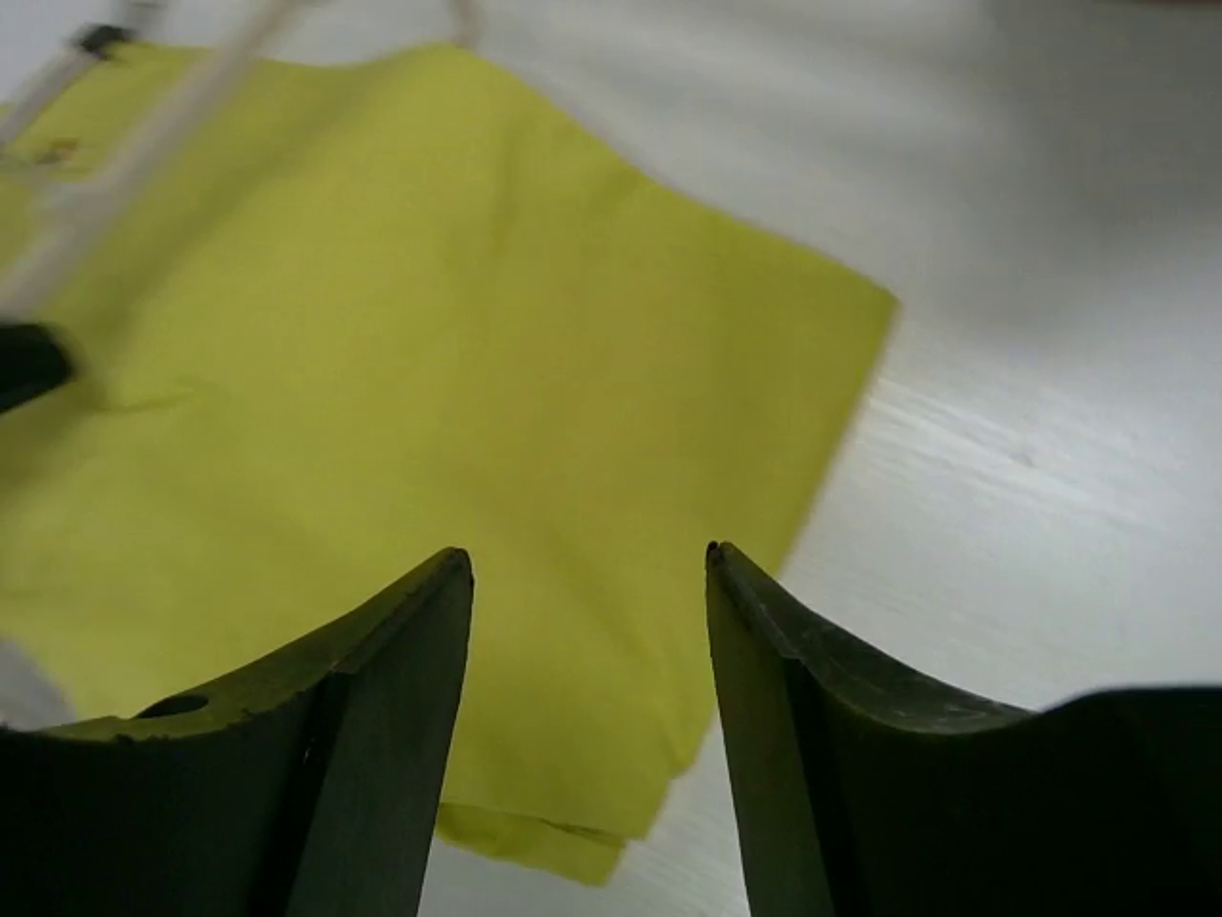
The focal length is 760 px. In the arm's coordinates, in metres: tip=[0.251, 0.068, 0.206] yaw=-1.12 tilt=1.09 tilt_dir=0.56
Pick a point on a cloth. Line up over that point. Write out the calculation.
Cloth: pixel (396, 323)
Where the gripper would land: (690, 594)
Offset right in the picture: about -0.129 m
Offset up in the picture: about 0.124 m
Picture right, in the arm's axes = (cos(yaw), sin(yaw)) = (cos(-1.12), sin(-1.12)) = (0.436, -0.900)
Picture up, in the arm's axes = (-sin(yaw), cos(yaw)) = (0.900, 0.436)
Move = offset right * picture right + offset up * picture up = -0.129 * (0.436, -0.900) + 0.124 * (0.900, 0.436) = (0.055, 0.170) m
Target = tip + move = (0.251, 0.068) + (0.055, 0.170) = (0.306, 0.238) m
Length of the move = sqrt(0.055^2 + 0.170^2) = 0.179 m
Lined up before the move (within 0.02 m)? 0.179 >= 0.02, so no
